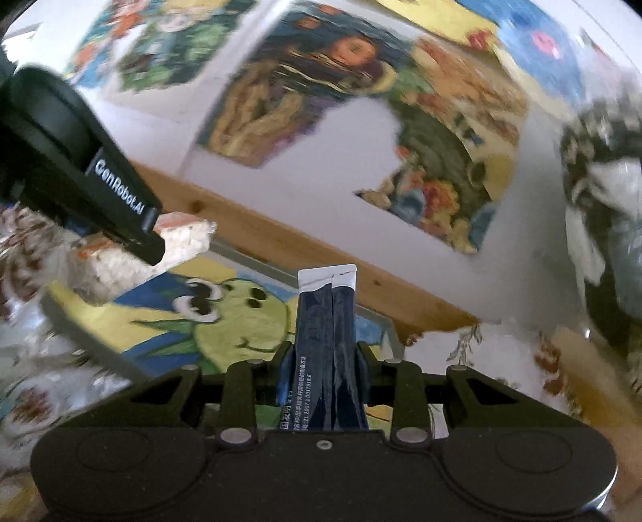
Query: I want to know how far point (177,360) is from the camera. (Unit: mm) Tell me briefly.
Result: Relative to the camera, point (177,360) sits at a depth of 238 millimeters.
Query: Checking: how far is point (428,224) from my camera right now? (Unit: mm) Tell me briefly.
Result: Point (428,224) sits 472 millimeters from the camera.
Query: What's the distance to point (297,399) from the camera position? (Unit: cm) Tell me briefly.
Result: Seen from the camera, point (297,399) lies at a depth of 11 centimeters.
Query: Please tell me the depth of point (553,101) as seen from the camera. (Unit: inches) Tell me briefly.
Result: The camera sees point (553,101) at a depth of 16 inches.
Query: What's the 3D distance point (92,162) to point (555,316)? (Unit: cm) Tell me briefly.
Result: The distance of point (92,162) from point (555,316) is about 71 centimeters.
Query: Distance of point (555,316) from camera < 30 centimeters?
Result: No.
